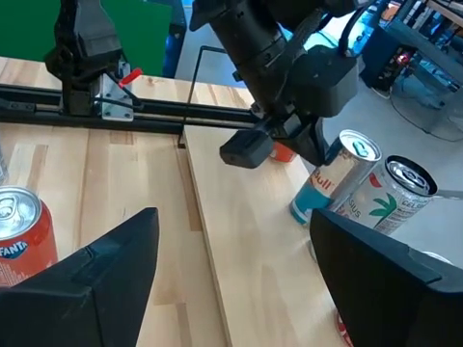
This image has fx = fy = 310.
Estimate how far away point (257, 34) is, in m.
0.28
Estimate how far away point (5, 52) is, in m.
1.31
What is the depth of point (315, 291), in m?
0.36
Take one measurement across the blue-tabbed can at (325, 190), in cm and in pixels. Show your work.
Real size ≈ 13.8 cm
Endpoints: (302, 223), (366, 137)
Size in pixels = √((366 − 302)² + (223 − 137)²) = 107 px
